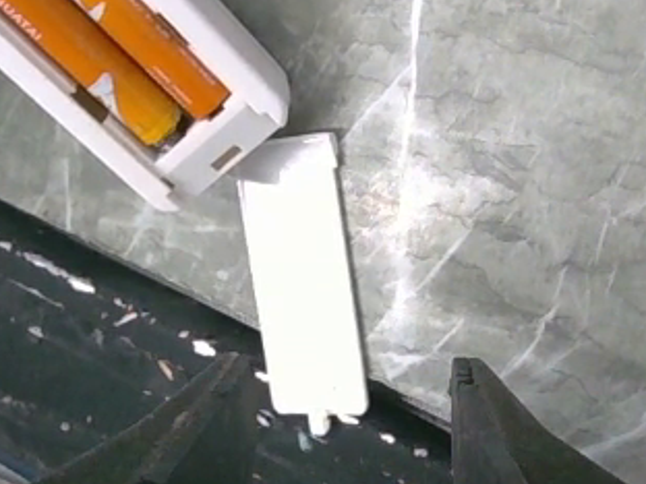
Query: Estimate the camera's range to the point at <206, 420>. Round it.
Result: 11 centimetres
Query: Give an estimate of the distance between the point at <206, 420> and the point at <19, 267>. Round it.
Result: 14 centimetres
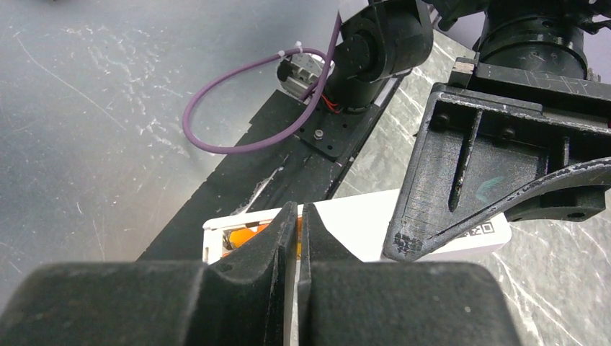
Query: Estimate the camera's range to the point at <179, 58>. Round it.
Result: 40 centimetres
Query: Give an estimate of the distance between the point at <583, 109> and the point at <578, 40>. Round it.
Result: 6 centimetres
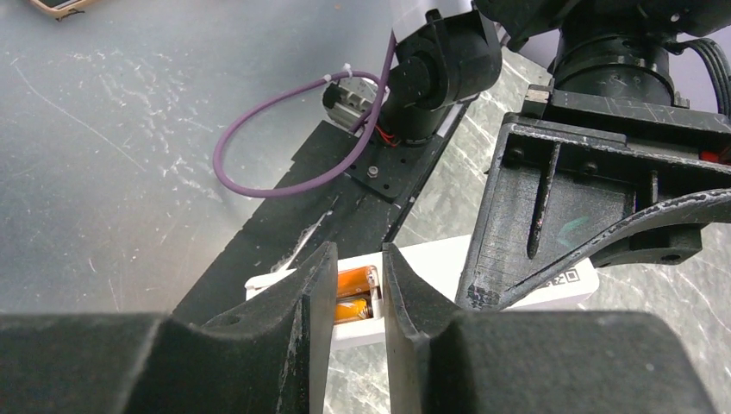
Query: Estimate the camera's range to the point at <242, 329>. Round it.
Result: 7 centimetres
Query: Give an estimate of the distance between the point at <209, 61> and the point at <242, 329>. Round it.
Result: 44 centimetres
